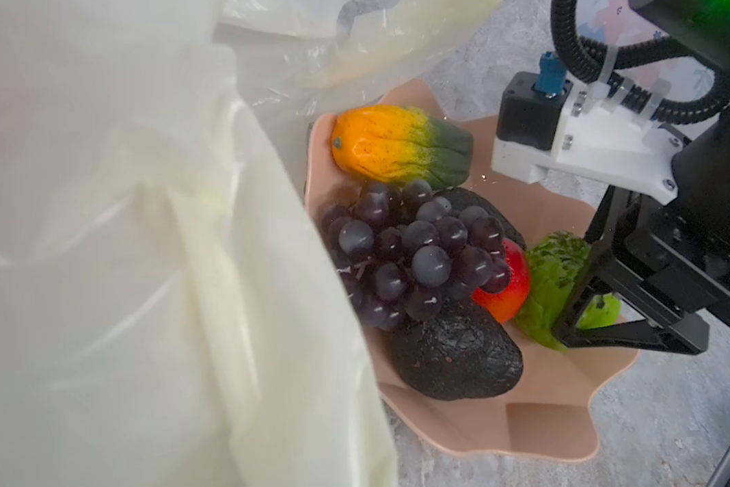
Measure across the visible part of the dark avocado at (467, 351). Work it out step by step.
Physical span ≈ 6.3 cm
Edges: (408, 385), (505, 330)
Span in pixels = √((505 − 408)² + (385 − 330)²) = 112 px
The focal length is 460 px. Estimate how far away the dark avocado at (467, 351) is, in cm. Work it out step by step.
Distance from the camera = focal length × physical span / span in pixels = 460 × 6.3 / 112 = 25.9 cm
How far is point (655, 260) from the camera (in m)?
0.210
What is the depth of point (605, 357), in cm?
30.3
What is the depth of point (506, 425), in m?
0.269
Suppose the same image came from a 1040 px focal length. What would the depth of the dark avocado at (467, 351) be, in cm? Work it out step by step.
Distance from the camera = focal length × physical span / span in pixels = 1040 × 6.3 / 112 = 58.5 cm
